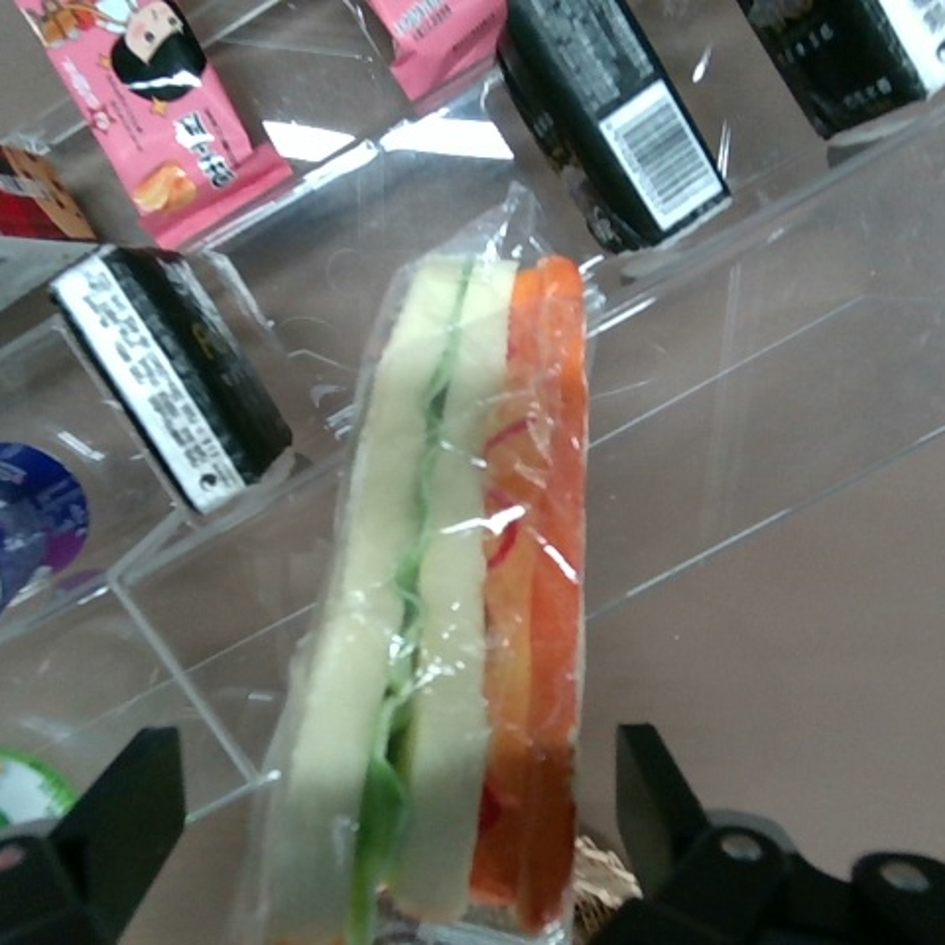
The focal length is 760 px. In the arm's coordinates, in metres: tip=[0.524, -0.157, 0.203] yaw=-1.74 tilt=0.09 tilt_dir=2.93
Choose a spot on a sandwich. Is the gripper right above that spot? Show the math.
Sandwich: pixel (445, 652)
Where the gripper would land: (406, 734)
Gap right in the picture ≈ 0.009 m
Gap up in the picture ≈ 0.024 m
Picture right, in the arm's axes = (cos(yaw), sin(yaw)) = (cos(-1.74), sin(-1.74)) = (-0.168, -0.986)
Picture up, in the arm's axes = (-sin(yaw), cos(yaw)) = (0.986, -0.168)
Move = gap right * picture right + gap up * picture up = 0.009 * (-0.168, -0.986) + 0.024 * (0.986, -0.168) = (0.022, -0.013) m
Target = tip + move = (0.524, -0.157) + (0.022, -0.013) = (0.546, -0.170) m
Length of the move = sqrt(0.022^2 + (-0.013)^2) = 0.026 m
Lined up (within 0.02 m)? 0.026 >= 0.02, so no
